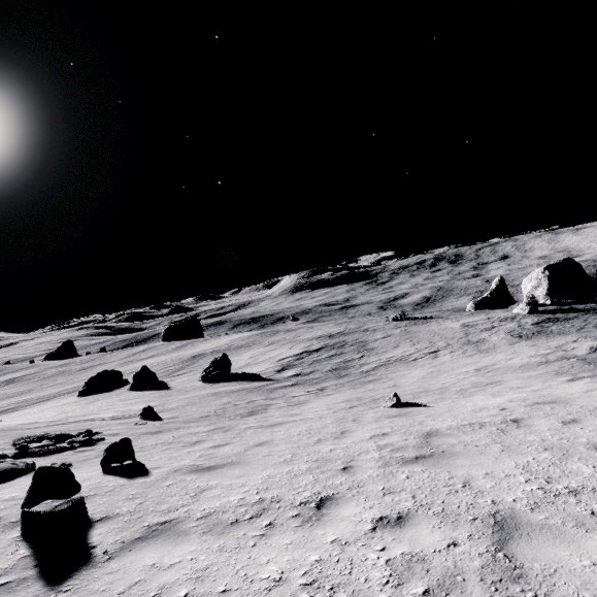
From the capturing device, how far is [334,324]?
189 ft

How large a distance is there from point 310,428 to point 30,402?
162ft

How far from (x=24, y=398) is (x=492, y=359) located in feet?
195

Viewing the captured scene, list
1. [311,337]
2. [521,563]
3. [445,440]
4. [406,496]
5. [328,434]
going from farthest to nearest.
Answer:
[311,337] > [328,434] > [445,440] > [406,496] > [521,563]

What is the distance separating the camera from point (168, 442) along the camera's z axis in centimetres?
963

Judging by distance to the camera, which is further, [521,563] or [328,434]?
[328,434]

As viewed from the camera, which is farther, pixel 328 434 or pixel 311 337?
pixel 311 337

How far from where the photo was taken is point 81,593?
3.14 metres

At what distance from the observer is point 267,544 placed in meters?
3.67

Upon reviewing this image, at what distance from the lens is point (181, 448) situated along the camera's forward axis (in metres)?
8.82

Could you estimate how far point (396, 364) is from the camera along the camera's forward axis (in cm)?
2262

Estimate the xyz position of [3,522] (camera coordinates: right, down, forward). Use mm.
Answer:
(-4208, 3213, 4706)

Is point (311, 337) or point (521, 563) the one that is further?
point (311, 337)

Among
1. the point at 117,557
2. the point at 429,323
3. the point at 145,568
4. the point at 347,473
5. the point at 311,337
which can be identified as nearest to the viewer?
the point at 145,568

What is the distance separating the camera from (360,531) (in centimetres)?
375

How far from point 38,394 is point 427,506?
61.2m

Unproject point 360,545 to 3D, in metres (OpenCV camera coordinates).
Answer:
(0.64, 2.58, 3.46)

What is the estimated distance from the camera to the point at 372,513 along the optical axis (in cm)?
414

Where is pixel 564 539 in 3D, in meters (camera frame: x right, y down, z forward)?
(2.54, 2.32, 3.21)

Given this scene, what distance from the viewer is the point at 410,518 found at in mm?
3938

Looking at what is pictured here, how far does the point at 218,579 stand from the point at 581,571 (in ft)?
10.3

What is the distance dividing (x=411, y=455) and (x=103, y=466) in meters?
6.79

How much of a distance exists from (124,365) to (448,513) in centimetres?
6775
